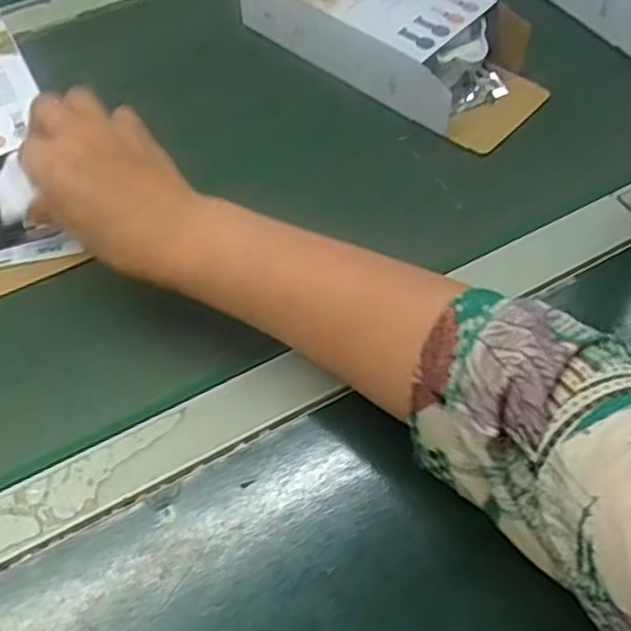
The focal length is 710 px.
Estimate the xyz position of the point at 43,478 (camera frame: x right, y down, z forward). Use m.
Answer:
(-0.150, 0.090, 0.390)

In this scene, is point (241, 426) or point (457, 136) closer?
point (241, 426)

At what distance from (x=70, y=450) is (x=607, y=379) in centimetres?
29.0

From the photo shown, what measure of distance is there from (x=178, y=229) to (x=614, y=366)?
22.8 cm

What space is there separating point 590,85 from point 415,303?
0.29 meters

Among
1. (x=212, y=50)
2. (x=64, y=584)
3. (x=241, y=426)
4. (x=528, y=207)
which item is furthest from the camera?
(x=212, y=50)

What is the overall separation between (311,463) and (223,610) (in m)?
0.09

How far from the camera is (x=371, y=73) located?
1.749ft

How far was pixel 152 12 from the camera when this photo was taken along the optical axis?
0.61 m

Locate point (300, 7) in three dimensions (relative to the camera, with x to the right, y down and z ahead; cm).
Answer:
(-1.1, -23.2, 54.2)

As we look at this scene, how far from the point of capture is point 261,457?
1.295 ft

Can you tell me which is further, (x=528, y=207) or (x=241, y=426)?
(x=528, y=207)

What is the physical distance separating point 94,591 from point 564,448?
0.24 meters

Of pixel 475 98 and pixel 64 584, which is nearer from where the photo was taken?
pixel 64 584

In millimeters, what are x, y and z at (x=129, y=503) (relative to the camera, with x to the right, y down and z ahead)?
(-101, 102, 382)

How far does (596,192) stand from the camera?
1.575 feet

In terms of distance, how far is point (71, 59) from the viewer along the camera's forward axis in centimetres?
60.1

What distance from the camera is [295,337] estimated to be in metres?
0.38

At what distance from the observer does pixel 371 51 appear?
0.52 meters

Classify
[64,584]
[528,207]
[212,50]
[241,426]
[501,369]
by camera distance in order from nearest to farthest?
[501,369], [64,584], [241,426], [528,207], [212,50]

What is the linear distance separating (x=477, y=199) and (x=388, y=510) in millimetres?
230

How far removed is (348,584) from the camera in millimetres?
357

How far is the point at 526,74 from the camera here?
545mm
